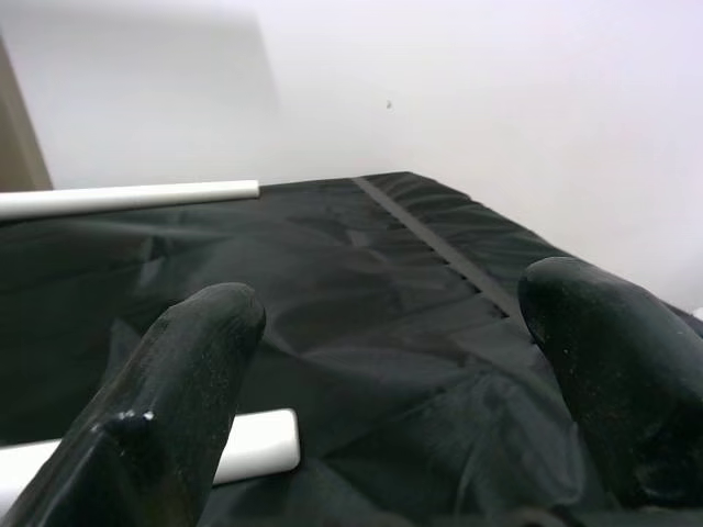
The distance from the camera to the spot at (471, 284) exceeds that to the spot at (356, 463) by seven inches.
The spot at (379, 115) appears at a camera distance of twenty-eight inches.
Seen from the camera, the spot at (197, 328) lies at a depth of three inches.
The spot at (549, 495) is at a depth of six inches.
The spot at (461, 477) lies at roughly seven inches from the camera.
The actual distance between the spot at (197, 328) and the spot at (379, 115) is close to twenty-seven inches.
